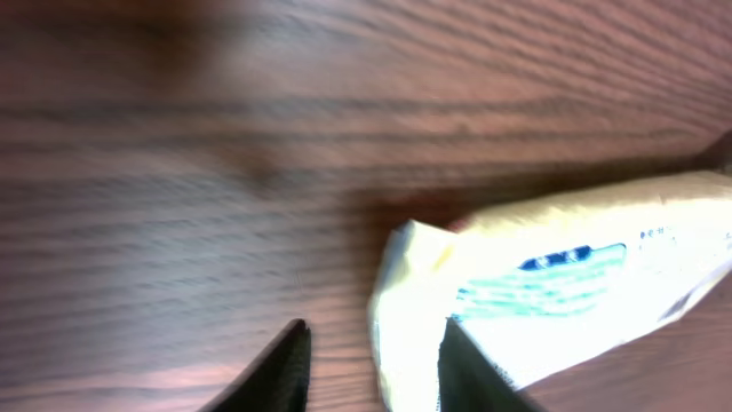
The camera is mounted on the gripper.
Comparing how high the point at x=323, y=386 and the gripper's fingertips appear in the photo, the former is lower.
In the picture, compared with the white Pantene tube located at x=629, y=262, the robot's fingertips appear lower.
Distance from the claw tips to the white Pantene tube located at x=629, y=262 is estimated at 10.8 cm.
